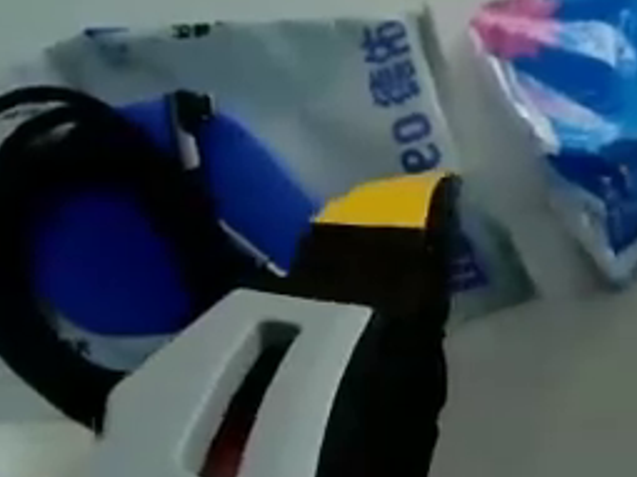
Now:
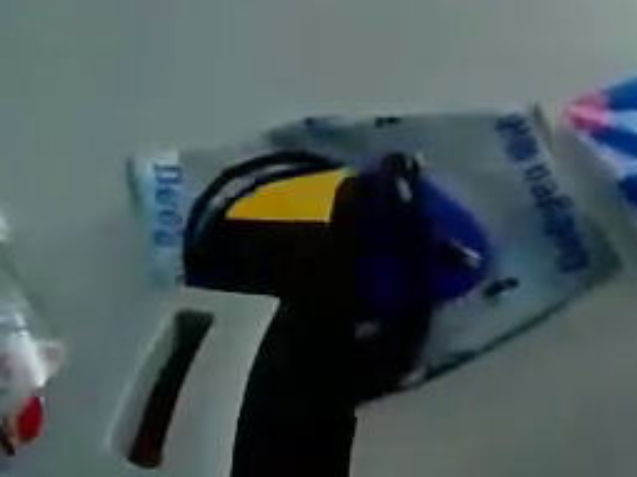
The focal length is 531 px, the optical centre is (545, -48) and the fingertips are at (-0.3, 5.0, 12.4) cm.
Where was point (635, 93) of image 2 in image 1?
out of view
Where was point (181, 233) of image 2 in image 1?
out of view
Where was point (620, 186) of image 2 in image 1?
[550, 159]
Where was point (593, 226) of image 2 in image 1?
[494, 226]
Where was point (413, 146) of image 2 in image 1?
[220, 76]
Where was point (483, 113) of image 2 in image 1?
[342, 20]
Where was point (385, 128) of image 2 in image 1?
[191, 43]
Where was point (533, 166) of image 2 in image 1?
[408, 115]
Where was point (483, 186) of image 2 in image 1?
[325, 145]
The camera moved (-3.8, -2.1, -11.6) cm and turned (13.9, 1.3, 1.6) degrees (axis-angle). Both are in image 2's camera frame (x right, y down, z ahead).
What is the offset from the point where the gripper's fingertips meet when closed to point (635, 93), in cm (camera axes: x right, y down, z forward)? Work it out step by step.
In image 1: out of view, so can't triangulate
Depth ~ 31.6 cm
Right of the camera ~ 5.6 cm
Down from the camera ~ 8.7 cm
Offset = (right, down, depth) - fingertips = (5.6, 8.7, 31.6) - (-0.3, 5.0, 12.4) = (5.9, 3.7, 19.2) cm
Between the fingers? no
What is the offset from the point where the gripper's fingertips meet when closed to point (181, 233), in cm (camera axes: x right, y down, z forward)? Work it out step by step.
In image 1: out of view, so can't triangulate
Depth ~ 16.4 cm
Right of the camera ~ -15.7 cm
Down from the camera ~ 12.1 cm
Offset = (right, down, depth) - fingertips = (-15.7, 12.1, 16.4) - (-0.3, 5.0, 12.4) = (-15.4, 7.1, 4.0) cm
Between the fingers? no
